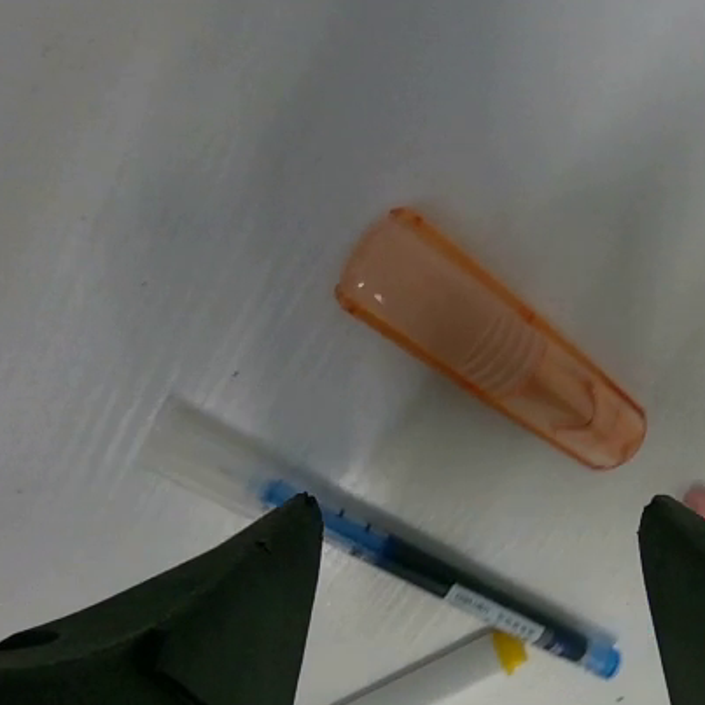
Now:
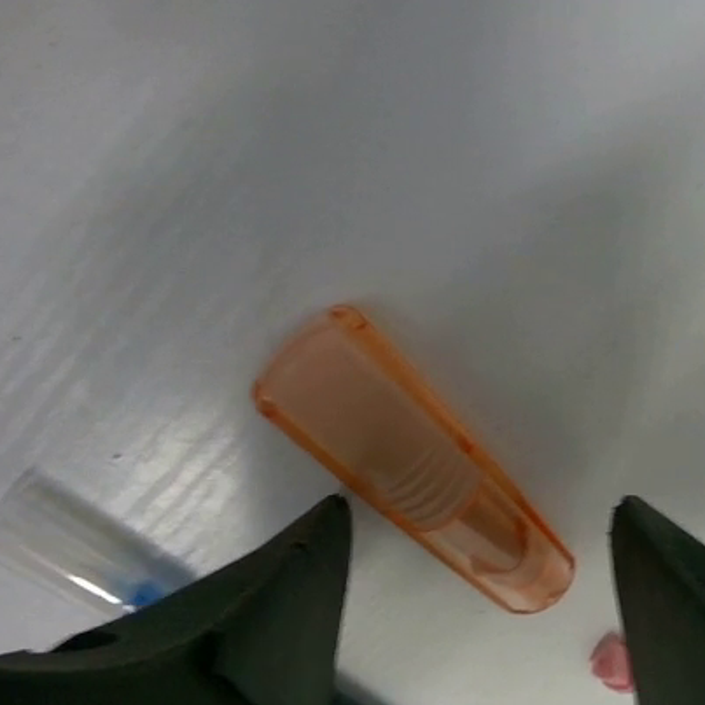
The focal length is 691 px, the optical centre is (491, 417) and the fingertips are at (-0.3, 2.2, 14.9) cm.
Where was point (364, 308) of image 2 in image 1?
[420, 206]
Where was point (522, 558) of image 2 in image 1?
[594, 415]
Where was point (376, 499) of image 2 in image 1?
[454, 373]
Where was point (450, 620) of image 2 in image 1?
[539, 483]
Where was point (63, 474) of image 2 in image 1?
[197, 395]
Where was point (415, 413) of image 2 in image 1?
[475, 290]
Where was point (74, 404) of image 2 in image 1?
[196, 333]
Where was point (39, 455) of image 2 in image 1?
[175, 381]
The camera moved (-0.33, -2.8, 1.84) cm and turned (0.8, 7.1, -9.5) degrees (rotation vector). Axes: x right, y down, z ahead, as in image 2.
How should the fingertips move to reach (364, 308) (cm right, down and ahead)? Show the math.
In image 1: (420, 206)
Lens distortion: small
With the camera's turn undone = (420, 206) rotated by (-0.8, -7.1, 9.5) degrees = (369, 197)
Shift in y = 197 − 308 = -111 px
Pixels from centre = 197 − 417 = -220 px
Depth = (focal length × move down − pixels from centre × move ahead) / shift = (691 × (-2.8) − (-220) × 1.84) / (-111) = (-1934.8 − (-404.8)) / (-111) = -1530 / (-111) = 13.8 cm
Right of the camera = (x − centre x) × depth / focal length = (364 − 491) × 13.8 / 691 = -2.5 cm
Down from the camera = (y − centre y) × depth / focal length = (308 − 417) × 13.8 / 691 = -2.2 cm
From the fingertips = (right, down, depth) − fingertips = (-2.5, -2.2, 13.8) − (-0.3, 2.2, 14.9) = (-2.2, -4.4, -1.1) cm
Between the fingers? no
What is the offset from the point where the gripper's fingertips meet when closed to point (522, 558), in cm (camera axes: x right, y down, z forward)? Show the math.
In image 1: (594, 415)
Lens distortion: small
With the camera's turn undone = (594, 415) rotated by (-0.8, -7.1, 9.5) degrees = (506, 434)
Shift in y = 434 − 558 = -124 px
Pixels from centre = 434 − 417 = 17 px
Depth = (focal length × move down − pixels from centre × move ahead) / shift = (691 × (-2.8) − 17 × 1.84) / (-124) = (-1934.8 − 31.28) / (-124) = -1966.08 / (-124) = 15.9 cm
Right of the camera = (x − centre x) × depth / focal length = (522 − 491) × 15.9 / 691 = 0.7 cm
Down from the camera = (y − centre y) × depth / focal length = (558 − 417) × 15.9 / 691 = 3.2 cm
From the fingertips = (right, down, depth) − fingertips = (0.7, 3.2, 15.9) − (-0.3, 2.2, 14.9) = (1.0, 1.0, 1.0) cm
Between the fingers? maybe
